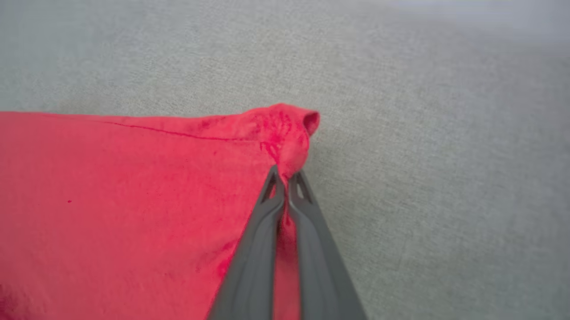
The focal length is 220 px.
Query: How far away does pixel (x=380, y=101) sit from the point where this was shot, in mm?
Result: Maybe 191 mm.
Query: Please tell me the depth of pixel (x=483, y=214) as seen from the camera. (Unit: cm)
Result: That's 15.5 cm.
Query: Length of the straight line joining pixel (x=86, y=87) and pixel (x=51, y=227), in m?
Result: I'd say 0.155 m.
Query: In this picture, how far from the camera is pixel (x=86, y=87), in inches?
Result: Somewhere near 9.4 in.
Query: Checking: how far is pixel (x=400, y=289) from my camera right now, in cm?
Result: It's 14.7 cm away.
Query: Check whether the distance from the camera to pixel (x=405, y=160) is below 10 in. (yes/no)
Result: yes
